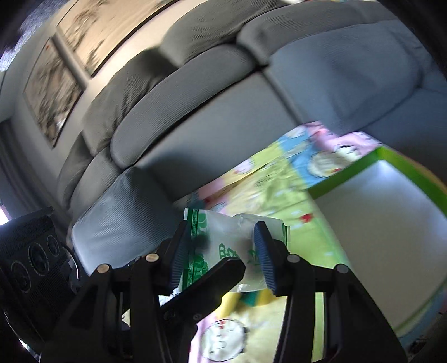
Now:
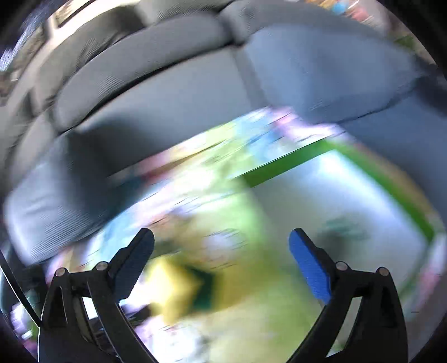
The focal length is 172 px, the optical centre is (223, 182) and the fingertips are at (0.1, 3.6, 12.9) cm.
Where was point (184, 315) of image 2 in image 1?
[232, 310]
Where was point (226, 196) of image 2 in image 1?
[278, 210]
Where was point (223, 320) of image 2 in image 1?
[263, 314]
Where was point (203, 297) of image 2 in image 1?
[248, 294]
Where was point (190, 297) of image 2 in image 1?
[236, 293]
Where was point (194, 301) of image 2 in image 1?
[240, 297]
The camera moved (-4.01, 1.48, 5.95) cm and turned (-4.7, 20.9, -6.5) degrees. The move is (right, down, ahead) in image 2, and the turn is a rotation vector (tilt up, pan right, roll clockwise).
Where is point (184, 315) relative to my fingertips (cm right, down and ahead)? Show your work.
In image 1: (232, 310)
Lens distortion: too large to triangulate
Depth ≈ 17.7 cm
Right of the camera ≈ -5.4 cm
Down from the camera ≈ 18.1 cm
From the fingertips = (right, down, depth) - fingertips = (-5.4, 18.1, 17.7) - (0.1, 3.6, 12.9) = (-5.5, 14.5, 4.8) cm
Between the fingers? no
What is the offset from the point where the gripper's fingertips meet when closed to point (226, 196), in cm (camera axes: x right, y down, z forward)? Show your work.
In image 1: (278, 210)
Lens distortion: too large to triangulate
Depth ≈ 33.5 cm
Right of the camera ≈ 0.4 cm
Down from the camera ≈ 2.7 cm
From the fingertips = (right, down, depth) - fingertips = (0.4, 2.7, 33.5) - (0.1, 3.6, 12.9) = (0.3, -0.9, 20.6) cm
Between the fingers? no
